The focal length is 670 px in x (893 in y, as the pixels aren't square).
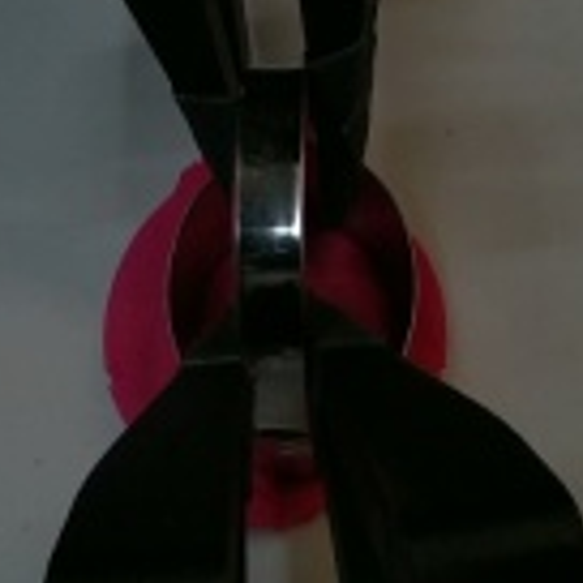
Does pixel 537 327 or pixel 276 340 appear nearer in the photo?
pixel 276 340

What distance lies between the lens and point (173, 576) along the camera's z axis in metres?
0.072

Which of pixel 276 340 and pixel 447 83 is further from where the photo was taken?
pixel 447 83

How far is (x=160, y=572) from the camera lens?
72 millimetres

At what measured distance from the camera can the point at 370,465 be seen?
93 mm

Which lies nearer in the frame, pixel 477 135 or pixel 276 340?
pixel 276 340

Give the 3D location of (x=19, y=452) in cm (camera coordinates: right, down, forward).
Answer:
(-6.5, 2.8, 15.8)

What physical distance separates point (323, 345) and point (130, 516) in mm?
52

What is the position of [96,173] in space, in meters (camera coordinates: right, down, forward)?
(-0.052, -0.024, 0.176)

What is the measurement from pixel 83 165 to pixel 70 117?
0.039 ft

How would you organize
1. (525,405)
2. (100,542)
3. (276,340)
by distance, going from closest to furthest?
(100,542)
(276,340)
(525,405)

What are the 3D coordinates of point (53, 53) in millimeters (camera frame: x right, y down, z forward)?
(-67, -50, 185)

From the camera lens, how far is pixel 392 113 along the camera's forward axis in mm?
178

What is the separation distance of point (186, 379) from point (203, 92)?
4.2 cm

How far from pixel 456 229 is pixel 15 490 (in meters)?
0.116

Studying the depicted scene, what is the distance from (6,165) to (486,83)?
0.130 metres

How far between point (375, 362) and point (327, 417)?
1.2 centimetres

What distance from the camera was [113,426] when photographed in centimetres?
15.9

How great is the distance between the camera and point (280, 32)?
0.188 meters

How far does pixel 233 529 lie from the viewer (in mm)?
78

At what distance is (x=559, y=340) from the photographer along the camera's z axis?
0.161m

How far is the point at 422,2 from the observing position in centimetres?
18.7

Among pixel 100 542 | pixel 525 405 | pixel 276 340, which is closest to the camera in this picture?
pixel 100 542
